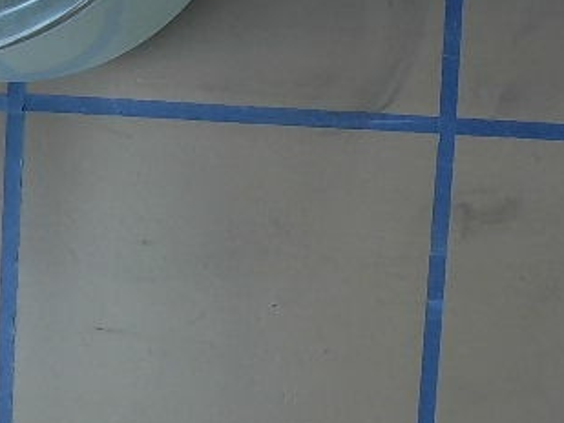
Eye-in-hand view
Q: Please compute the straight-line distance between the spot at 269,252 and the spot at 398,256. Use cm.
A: My estimate is 7.4 cm.
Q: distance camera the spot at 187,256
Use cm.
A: It's 49.2 cm away.
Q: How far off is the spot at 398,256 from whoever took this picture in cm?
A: Its depth is about 48.1 cm.
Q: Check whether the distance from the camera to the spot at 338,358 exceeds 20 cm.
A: Yes.
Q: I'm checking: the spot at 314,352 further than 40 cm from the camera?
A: Yes.
